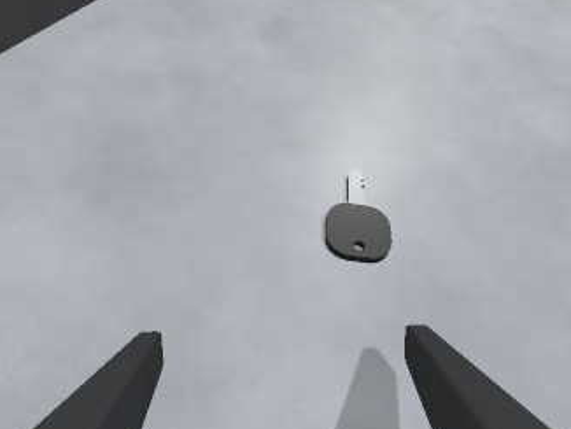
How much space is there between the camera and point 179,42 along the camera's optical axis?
0.767 ft

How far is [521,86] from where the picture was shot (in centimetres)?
24.8

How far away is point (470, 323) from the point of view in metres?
0.15

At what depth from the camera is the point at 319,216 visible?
0.17m

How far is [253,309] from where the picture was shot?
146 mm

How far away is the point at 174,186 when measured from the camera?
0.17 metres

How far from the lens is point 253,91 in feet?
0.71

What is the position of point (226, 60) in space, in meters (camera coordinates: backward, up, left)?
(-0.229, 0.078, 0.029)

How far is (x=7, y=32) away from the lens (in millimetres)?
594
